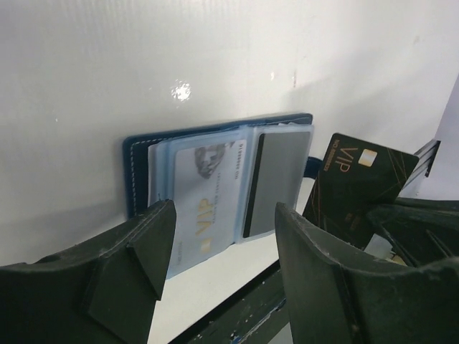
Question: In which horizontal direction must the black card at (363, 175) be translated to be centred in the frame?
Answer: left

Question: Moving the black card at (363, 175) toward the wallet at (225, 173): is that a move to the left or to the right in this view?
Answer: left

